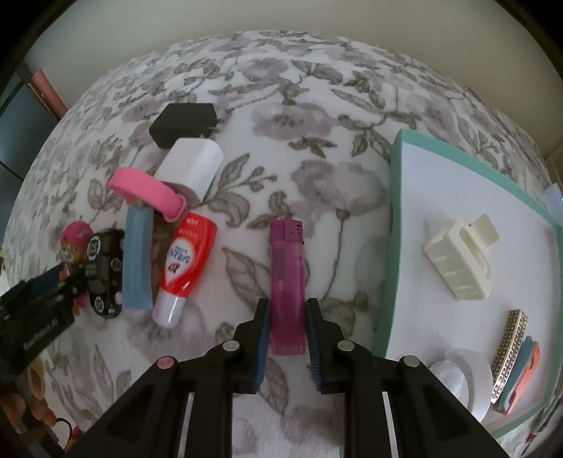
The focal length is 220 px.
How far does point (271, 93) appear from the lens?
0.181m

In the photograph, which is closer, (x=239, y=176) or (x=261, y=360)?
(x=261, y=360)

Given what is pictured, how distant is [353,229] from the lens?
0.451ft

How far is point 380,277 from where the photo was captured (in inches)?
5.04

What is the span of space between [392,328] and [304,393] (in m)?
0.066

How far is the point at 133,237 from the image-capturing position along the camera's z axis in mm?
107

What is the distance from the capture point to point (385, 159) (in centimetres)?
15.3

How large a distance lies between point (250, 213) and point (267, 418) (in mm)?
137

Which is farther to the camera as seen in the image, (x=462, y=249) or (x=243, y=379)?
(x=462, y=249)

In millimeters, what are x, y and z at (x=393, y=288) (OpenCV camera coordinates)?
(56, 21, 102)

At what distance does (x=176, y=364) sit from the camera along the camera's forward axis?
63 millimetres

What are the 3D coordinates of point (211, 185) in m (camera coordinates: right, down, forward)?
(-0.057, -0.047, 0.153)

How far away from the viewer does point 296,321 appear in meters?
0.112

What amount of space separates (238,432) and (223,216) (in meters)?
0.151

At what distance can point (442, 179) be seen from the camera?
14.1 cm

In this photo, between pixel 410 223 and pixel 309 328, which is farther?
pixel 410 223

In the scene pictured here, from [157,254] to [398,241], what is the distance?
0.524ft

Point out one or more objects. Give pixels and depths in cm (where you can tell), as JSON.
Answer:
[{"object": "white block", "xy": [191, 166], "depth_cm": 13.0}, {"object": "pink band", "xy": [147, 189]}, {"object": "red-and-white tube", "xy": [184, 261], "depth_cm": 11.9}, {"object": "purple lighter", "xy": [286, 278], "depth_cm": 12.0}, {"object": "patterned clip", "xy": [508, 352]}, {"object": "black charger", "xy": [183, 119], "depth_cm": 14.6}]
